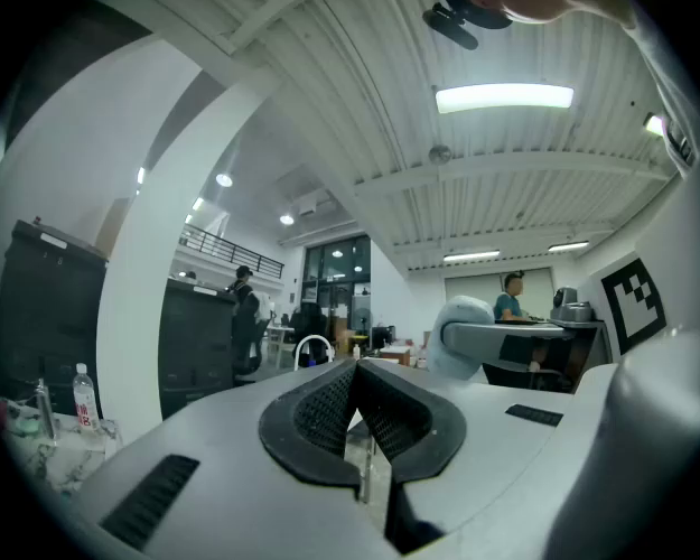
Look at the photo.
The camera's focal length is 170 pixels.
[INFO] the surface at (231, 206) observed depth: 5.35 m
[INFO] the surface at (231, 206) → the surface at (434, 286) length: 7.67 m
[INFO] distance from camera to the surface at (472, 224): 2.64 m
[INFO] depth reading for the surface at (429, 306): 4.74 m
